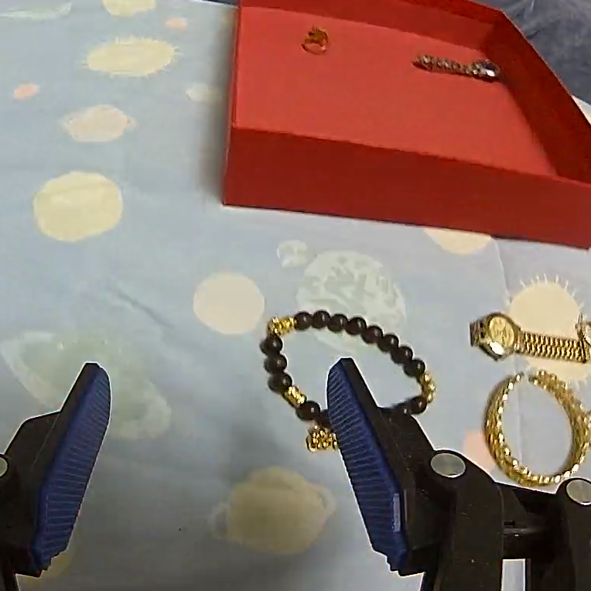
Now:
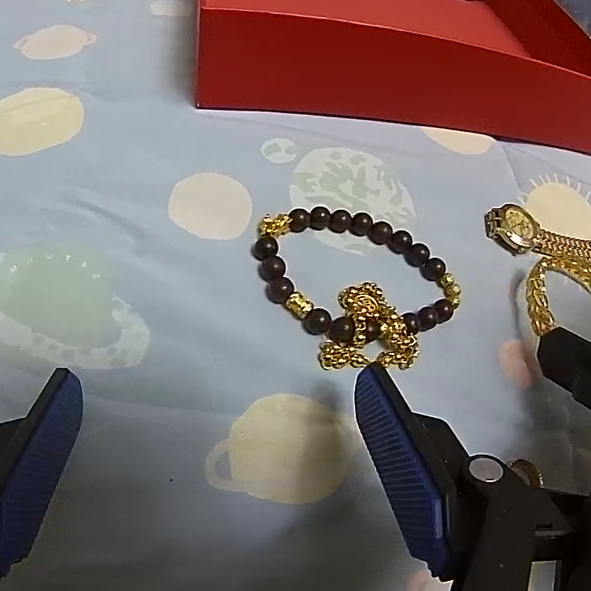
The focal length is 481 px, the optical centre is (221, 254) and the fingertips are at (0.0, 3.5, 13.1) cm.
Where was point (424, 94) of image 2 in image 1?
[428, 202]
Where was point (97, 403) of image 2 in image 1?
[125, 465]
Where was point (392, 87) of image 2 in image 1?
[399, 198]
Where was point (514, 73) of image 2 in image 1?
[514, 185]
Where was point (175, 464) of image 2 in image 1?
[185, 517]
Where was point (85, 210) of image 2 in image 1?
[120, 299]
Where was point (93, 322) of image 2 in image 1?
[126, 399]
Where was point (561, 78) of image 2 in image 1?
[558, 188]
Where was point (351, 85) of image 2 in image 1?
[362, 195]
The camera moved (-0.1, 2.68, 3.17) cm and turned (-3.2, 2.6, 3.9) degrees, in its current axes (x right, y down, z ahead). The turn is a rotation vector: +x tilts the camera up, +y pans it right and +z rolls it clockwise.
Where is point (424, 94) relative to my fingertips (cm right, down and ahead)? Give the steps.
Match in image 1: (428, 202)
Lens distortion: too large to triangulate
Depth by eye ≈ 19.4 cm
Right of the camera ≈ 9.1 cm
Down from the camera ≈ -7.2 cm
Offset = (right, down, depth) − fingertips = (9.1, -7.2, 19.4) − (0.0, 3.5, 13.1) = (9.1, -10.7, 6.3) cm
Would the fingertips close on that exact spot? no
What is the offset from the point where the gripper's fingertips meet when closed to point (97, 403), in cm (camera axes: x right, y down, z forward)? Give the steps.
Match in image 1: (125, 465)
Lens distortion: too large to triangulate
Depth by eye ≈ 12.9 cm
Right of the camera ≈ -3.5 cm
Down from the camera ≈ 4.2 cm
Offset = (right, down, depth) − fingertips = (-3.5, 4.2, 12.9) − (0.0, 3.5, 13.1) = (-3.5, 0.7, -0.2) cm
Would the fingertips close on that exact spot? maybe
